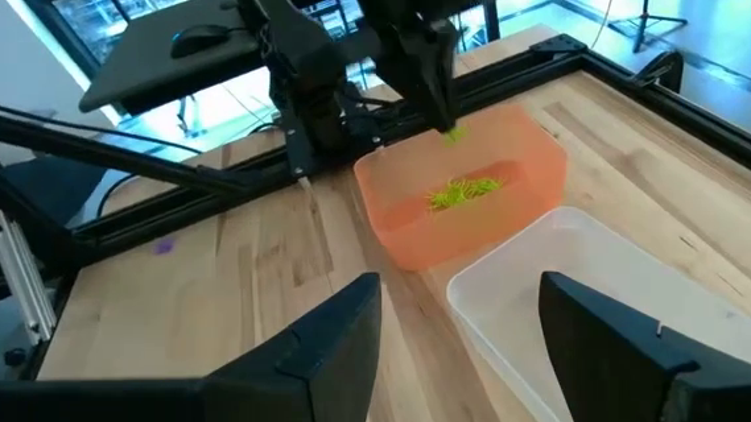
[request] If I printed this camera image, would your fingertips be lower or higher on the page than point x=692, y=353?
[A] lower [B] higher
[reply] [B]
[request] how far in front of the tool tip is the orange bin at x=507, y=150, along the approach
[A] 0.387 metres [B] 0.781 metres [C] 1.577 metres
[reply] [A]
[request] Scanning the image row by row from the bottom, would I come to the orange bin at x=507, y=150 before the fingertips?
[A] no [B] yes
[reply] [A]
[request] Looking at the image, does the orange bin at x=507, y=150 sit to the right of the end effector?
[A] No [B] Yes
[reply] [B]
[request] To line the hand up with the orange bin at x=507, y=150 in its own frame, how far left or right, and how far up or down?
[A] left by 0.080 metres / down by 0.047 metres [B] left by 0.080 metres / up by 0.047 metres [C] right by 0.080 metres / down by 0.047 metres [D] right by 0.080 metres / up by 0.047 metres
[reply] [C]
